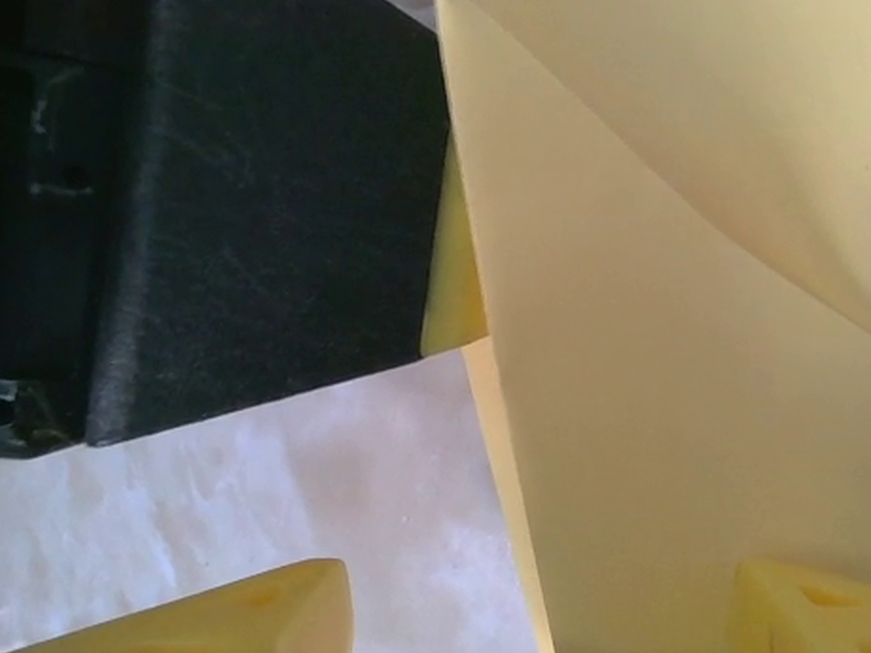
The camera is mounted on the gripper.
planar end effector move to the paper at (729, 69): 1 inch to the right; 2 inches up
